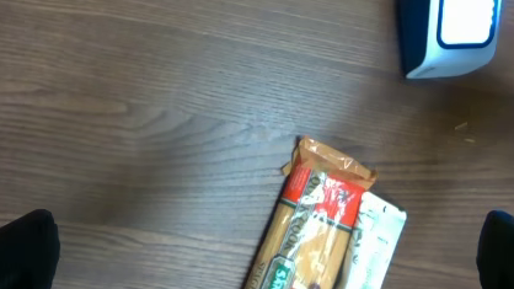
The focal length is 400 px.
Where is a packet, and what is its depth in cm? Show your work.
Pixel: (289, 285)
Endpoints: (271, 223), (344, 252)
Apparent span = √((344 − 271)² + (252 − 223)²) = 79 px
Real span ≈ 8.1 cm
Depth = focal length × real span ÷ apparent span = 400 × 8.1 ÷ 79 = 41.0 cm
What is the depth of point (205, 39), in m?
0.44
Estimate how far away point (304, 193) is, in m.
0.42
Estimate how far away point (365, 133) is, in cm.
46.8
